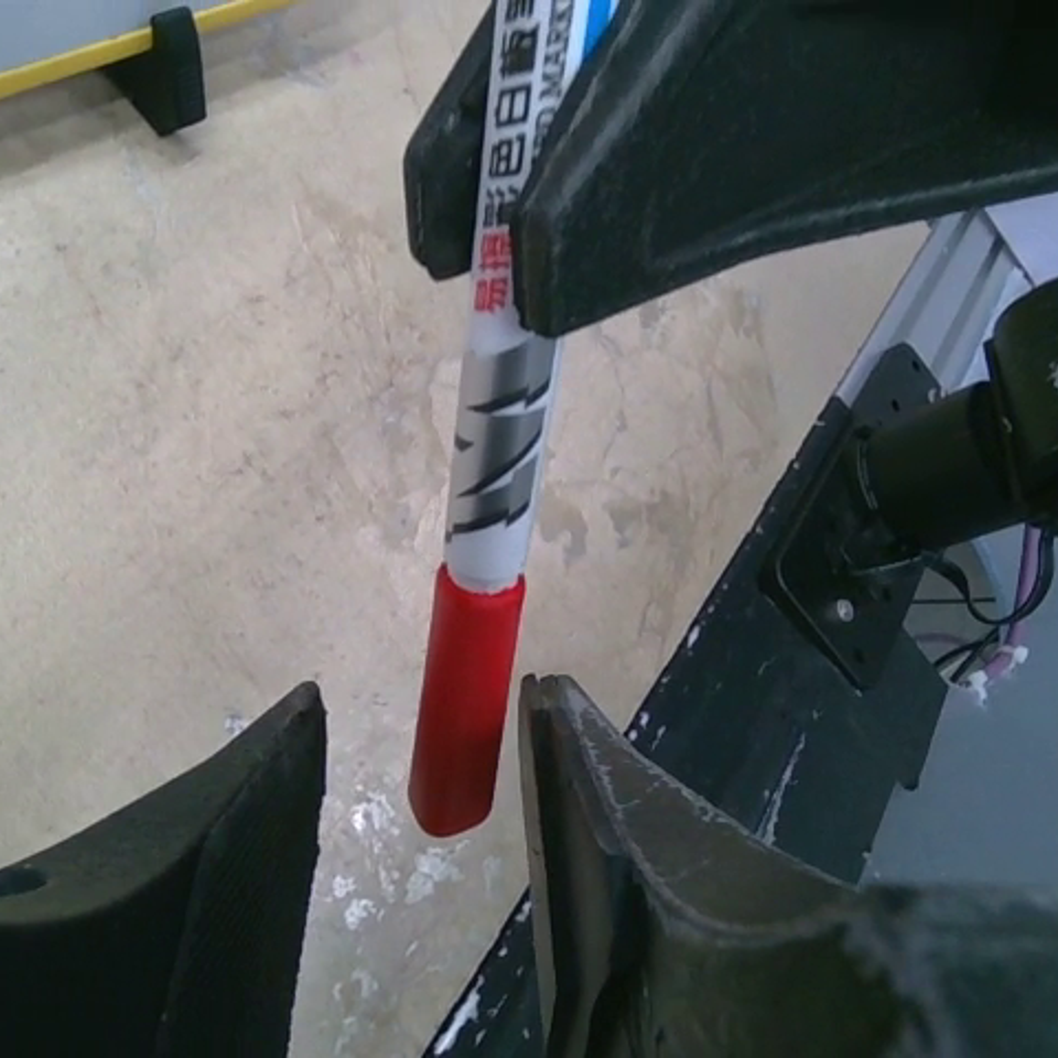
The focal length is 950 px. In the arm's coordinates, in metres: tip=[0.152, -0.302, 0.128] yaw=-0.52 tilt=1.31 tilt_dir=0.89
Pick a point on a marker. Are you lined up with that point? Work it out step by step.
Marker: at (483, 563)
Spot straight below the gripper: (207, 791)
Gap right in the image ≈ -0.018 m (as if seen from straight overhead; perspective puts the point's pixel right of the landing spot)
Gap up in the image ≈ 0.003 m
Image right, in the arm's axes = (cos(yaw), sin(yaw)) = (cos(-0.52), sin(-0.52)) = (0.868, -0.497)
Image up, in the arm's axes = (-sin(yaw), cos(yaw)) = (0.497, 0.868)
Move = gap right · image right + gap up · image up = -0.018 · (0.868, -0.497) + 0.003 · (0.497, 0.868) = (-0.014, 0.012) m
New position = tip + move = (0.152, -0.302) + (-0.014, 0.012) = (0.138, -0.290) m
Length of the move = √((-0.014)² + 0.012²) = 0.018 m
Lined up (within 0.02 m)? 0.018 < 0.02, so yes
